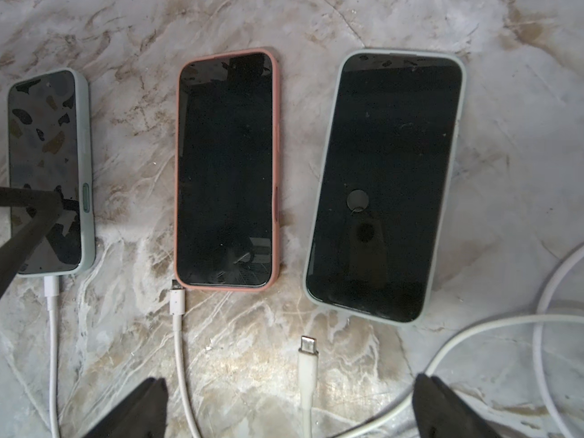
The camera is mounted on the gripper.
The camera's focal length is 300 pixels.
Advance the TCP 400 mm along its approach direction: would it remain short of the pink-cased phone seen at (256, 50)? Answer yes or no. no
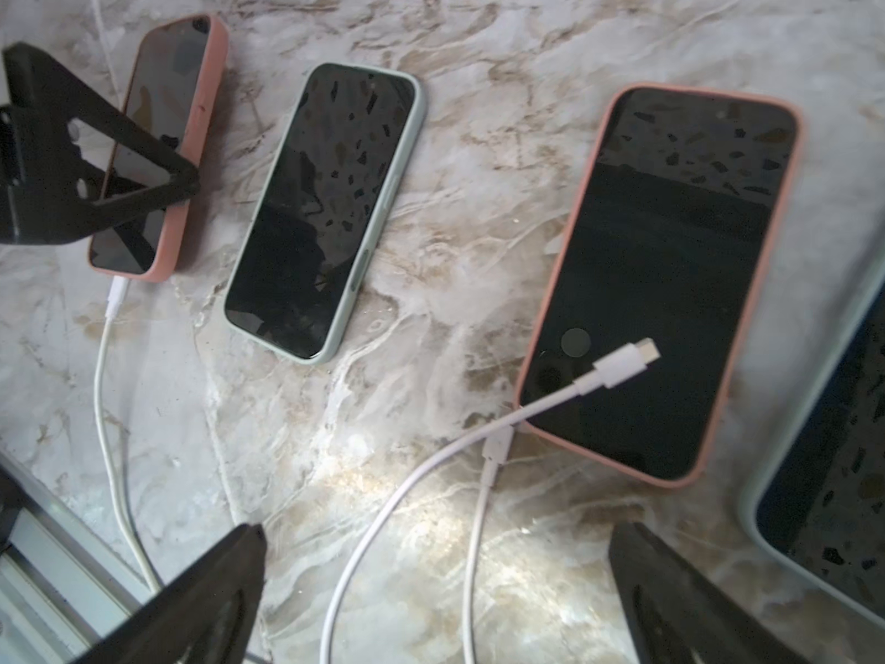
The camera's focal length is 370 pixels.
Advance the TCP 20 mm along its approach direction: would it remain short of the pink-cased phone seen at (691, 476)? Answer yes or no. yes
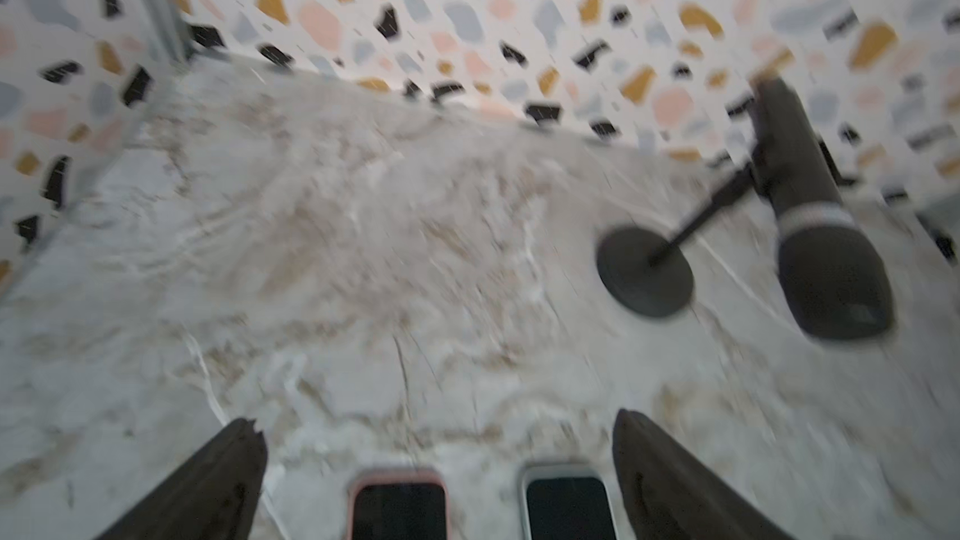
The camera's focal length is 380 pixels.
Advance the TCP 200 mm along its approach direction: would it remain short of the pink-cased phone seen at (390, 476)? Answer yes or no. no
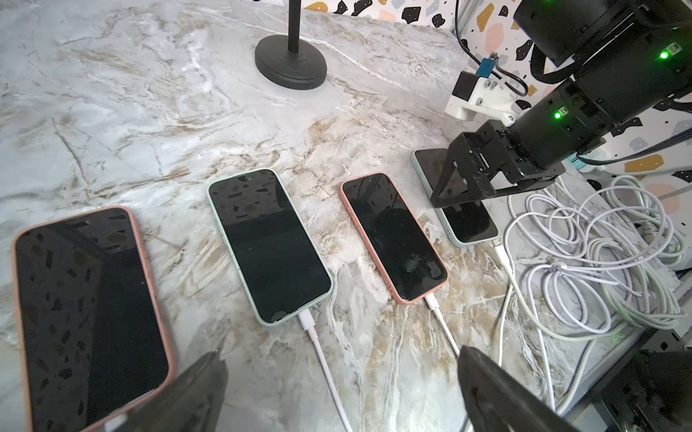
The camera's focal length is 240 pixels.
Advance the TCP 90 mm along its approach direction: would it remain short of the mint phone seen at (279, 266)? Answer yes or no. yes
